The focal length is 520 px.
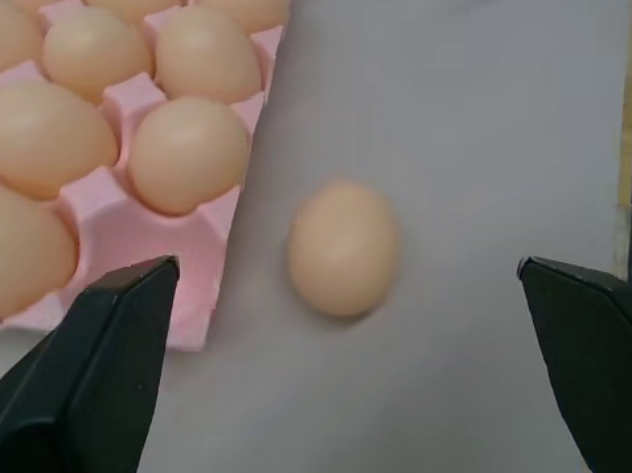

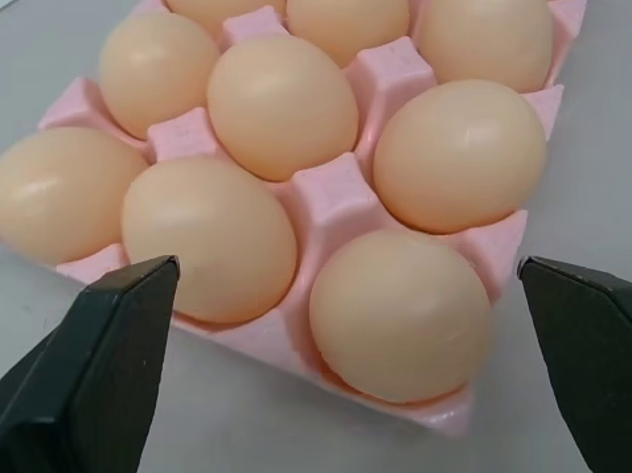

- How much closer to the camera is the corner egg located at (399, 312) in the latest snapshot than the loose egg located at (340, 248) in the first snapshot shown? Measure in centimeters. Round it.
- 6 centimeters
